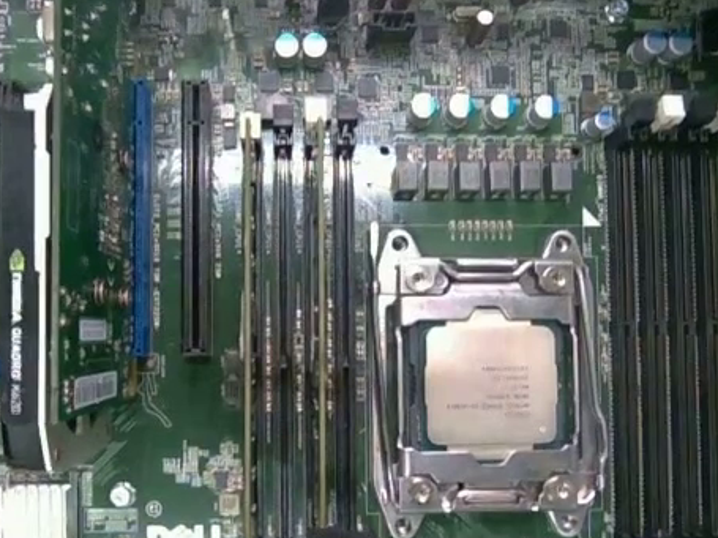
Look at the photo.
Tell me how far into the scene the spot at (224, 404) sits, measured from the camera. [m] About 0.202 m
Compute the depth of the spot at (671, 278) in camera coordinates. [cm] About 22.2 cm
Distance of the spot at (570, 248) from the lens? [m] About 0.220 m
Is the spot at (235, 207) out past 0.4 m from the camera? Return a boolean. False
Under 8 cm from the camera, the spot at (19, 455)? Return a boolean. False
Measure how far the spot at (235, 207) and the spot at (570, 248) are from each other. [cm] About 11.4 cm
